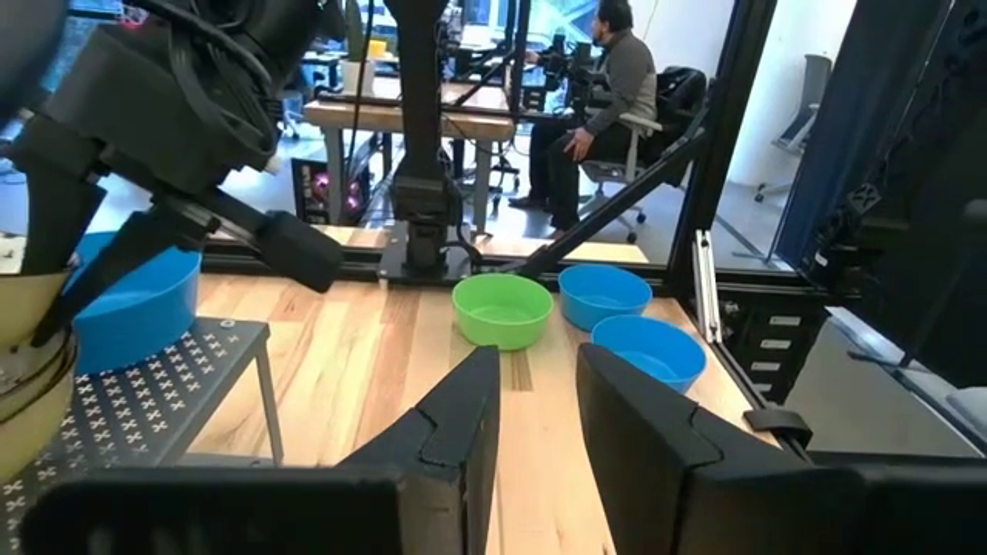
**Question:** Sweeping sideways from the photo's centre, which direction gets you to the blue mini bowl located at [642, 339] before you hit the edge, right or left?
**Answer:** Right.

**Question:** Swinging the camera right or left: which one points it more at the blue mini bowl located at [642, 339]?
**Answer:** Right.

